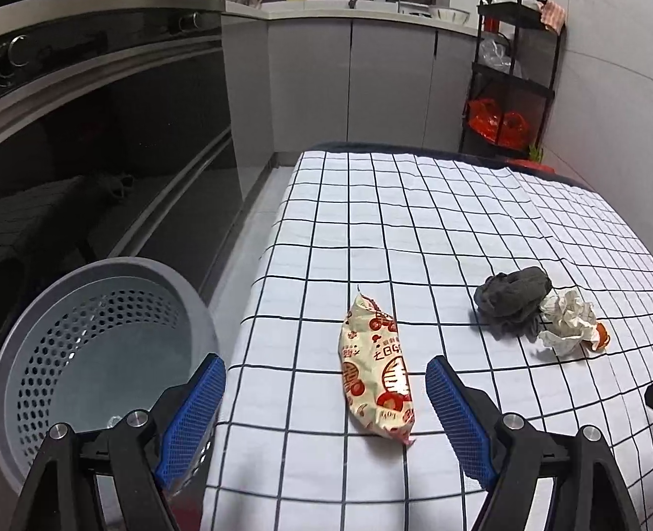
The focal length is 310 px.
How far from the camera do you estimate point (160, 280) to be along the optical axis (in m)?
0.256

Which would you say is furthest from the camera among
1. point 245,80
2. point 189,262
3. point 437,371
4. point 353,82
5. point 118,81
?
point 353,82

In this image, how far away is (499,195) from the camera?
1.389ft

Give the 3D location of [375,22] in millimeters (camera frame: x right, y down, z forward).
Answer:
(202, -1008, 946)

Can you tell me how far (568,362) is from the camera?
205 millimetres

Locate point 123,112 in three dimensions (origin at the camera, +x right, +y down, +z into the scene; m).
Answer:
(-0.330, -0.253, 0.368)

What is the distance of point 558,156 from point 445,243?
2.893ft

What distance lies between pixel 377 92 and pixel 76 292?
1308 millimetres

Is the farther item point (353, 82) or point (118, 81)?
point (353, 82)

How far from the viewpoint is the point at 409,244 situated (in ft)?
1.067

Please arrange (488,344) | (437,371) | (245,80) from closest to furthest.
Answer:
(437,371), (488,344), (245,80)

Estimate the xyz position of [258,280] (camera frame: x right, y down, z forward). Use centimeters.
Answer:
(-6.4, 1.4, 28.2)

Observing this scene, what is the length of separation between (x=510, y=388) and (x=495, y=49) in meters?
1.178

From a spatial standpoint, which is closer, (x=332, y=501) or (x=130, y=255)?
(x=332, y=501)

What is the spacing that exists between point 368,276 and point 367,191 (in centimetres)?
16.6

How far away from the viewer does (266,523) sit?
12.9 centimetres

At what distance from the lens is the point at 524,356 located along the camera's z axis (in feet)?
0.706

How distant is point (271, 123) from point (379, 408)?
54.20 inches

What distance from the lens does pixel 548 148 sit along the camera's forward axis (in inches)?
32.62

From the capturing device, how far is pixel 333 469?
0.520 feet

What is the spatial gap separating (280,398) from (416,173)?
0.397 metres

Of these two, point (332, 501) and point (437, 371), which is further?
point (332, 501)

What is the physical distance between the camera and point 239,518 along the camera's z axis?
0.130 m
